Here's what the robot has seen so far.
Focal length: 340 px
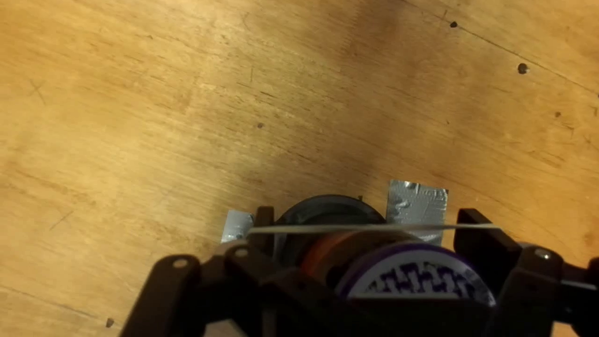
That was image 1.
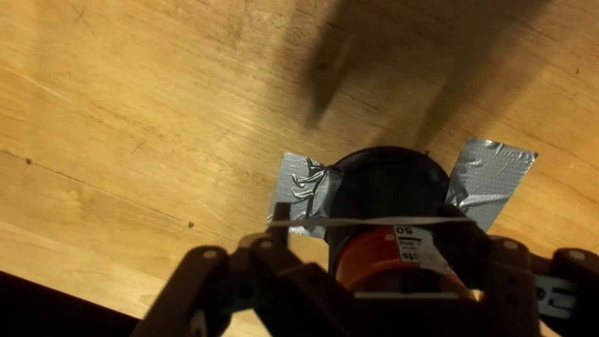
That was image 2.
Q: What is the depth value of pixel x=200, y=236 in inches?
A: 11.4
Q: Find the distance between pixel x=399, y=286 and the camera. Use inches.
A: 5.4
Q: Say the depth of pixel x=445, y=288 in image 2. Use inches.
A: 5.2
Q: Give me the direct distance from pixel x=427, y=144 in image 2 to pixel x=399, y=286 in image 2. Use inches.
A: 4.9
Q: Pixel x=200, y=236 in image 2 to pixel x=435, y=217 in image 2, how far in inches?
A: 7.8
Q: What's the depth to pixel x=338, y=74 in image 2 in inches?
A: 8.4
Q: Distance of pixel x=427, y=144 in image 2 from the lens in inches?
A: 9.2
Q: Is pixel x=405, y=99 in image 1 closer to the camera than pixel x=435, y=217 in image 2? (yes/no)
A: no
